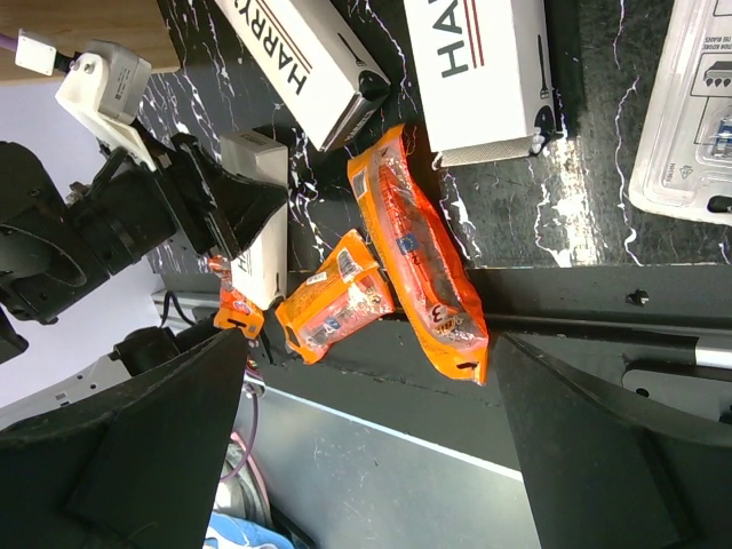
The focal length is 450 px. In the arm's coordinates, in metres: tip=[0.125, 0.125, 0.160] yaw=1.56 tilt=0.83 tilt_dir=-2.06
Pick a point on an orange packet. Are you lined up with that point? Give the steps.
Orange packet: at (440, 302)
Where the gripper would land, going straight down: (561, 214)
Error right in the picture ≈ -0.056 m
Error up in the picture ≈ -0.070 m
Picture right, in the arm's axes = (cos(yaw), sin(yaw)) = (cos(1.56), sin(1.56)) = (0.011, 1.000)
Picture up, in the arm's axes = (-sin(yaw), cos(yaw)) = (-1.000, 0.011)
Move = error right × picture right + error up × picture up = -0.056 × (0.011, 1.000) + (-0.070) × (-1.000, 0.011) = (0.069, -0.057) m
New position = tip + move = (0.125, 0.125) + (0.069, -0.057) = (0.194, 0.068) m
Distance to move = √(0.069² + (-0.057)²) = 0.089 m
Lined up (within 0.02 m)? 0.089 ≥ 0.02, so no
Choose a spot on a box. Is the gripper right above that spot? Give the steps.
Box: at (311, 56)
Where the gripper would land, going straight down: (561, 214)
Error right in the picture ≈ -0.158 m
Error up in the picture ≈ 0.073 m
Picture right, in the arm's axes = (cos(yaw), sin(yaw)) = (cos(1.56), sin(1.56)) = (0.011, 1.000)
Picture up, in the arm's axes = (-sin(yaw), cos(yaw)) = (-1.000, 0.011)
Move = error right × picture right + error up × picture up = -0.158 × (0.011, 1.000) + 0.073 × (-1.000, 0.011) = (-0.075, -0.157) m
New position = tip + move = (0.125, 0.125) + (-0.075, -0.157) = (0.050, -0.032) m
Distance to move = √((-0.075)² + (-0.157)²) = 0.174 m
Lined up (within 0.02 m)? 0.174 ≥ 0.02, so no
